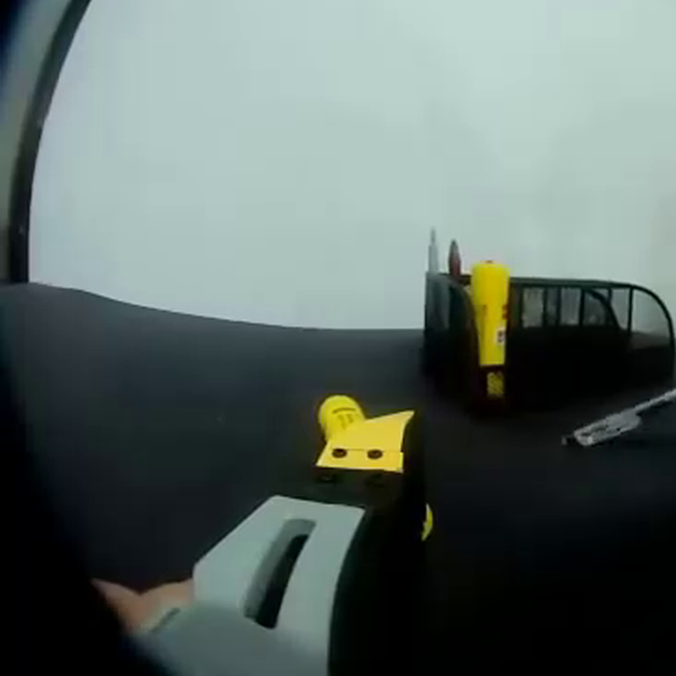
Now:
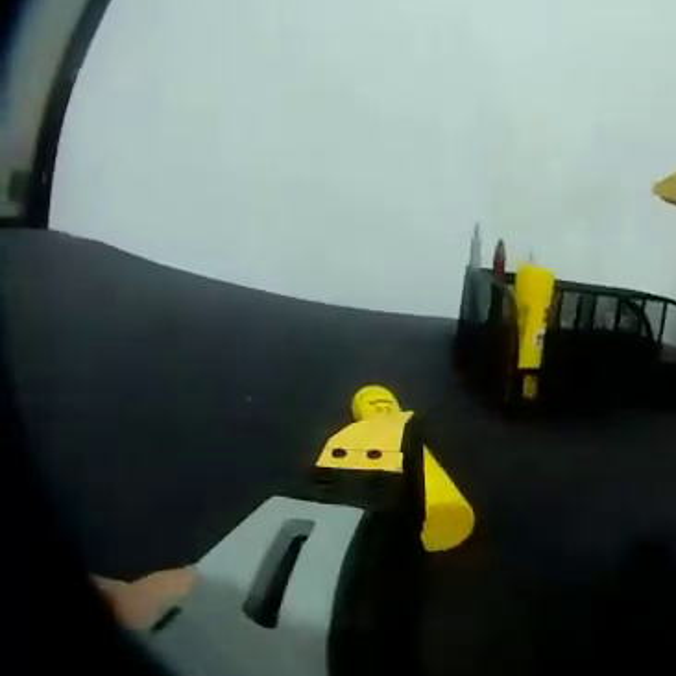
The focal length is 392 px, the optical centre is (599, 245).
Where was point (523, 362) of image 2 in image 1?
[485, 360]
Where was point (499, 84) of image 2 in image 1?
[447, 87]
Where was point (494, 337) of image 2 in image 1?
[457, 340]
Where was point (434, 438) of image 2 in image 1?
hidden
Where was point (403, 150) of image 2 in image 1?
[357, 163]
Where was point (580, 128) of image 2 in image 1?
[532, 124]
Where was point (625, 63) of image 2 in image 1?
[573, 56]
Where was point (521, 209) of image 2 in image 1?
[480, 211]
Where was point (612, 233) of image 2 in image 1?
[573, 226]
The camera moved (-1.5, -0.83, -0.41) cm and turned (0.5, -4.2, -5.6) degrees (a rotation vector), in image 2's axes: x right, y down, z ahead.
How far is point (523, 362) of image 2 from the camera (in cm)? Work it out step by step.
Match in image 1: (485, 360)
Lens distortion: too large to triangulate
Estimated depth ≈ 28.7 cm
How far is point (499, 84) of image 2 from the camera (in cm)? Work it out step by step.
Match in image 1: (447, 87)
Lens distortion: too large to triangulate
Estimated depth ≈ 60.6 cm
